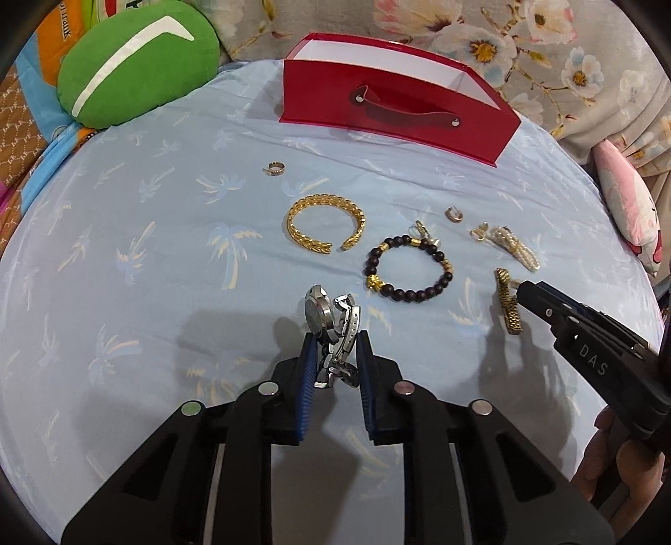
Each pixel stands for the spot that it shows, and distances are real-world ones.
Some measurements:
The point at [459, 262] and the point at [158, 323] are 22.9 centimetres apart.
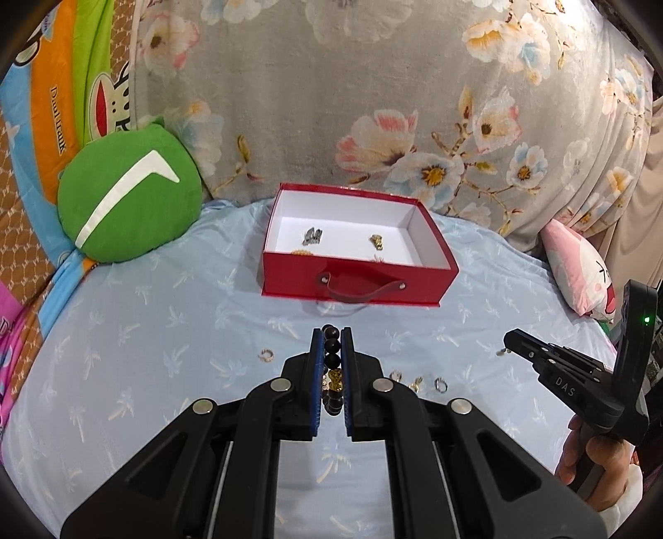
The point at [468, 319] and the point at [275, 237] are 41.2 centimetres apart.
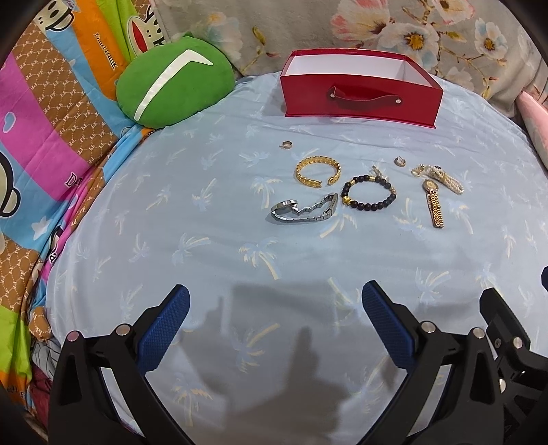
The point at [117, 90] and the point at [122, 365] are 68.0 centimetres apart.
